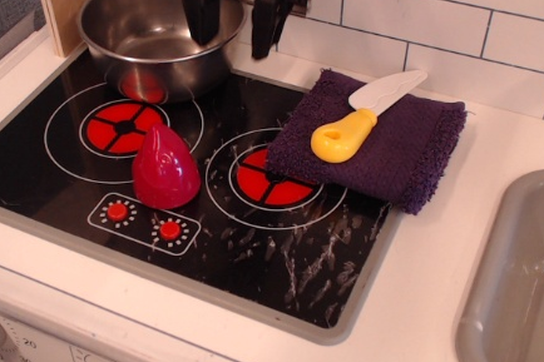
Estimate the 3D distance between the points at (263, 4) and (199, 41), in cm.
6.4
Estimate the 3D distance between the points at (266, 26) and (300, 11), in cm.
2.4
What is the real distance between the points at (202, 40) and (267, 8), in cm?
6.3
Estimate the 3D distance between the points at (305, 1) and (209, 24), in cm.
7.9
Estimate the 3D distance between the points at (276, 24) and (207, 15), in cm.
5.7
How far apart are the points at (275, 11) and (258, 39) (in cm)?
2.6
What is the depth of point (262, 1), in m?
0.479
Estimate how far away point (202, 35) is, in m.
0.522
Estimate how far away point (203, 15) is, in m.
0.513
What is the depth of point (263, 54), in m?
0.508
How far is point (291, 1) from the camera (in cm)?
48.2
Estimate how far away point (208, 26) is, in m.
0.527
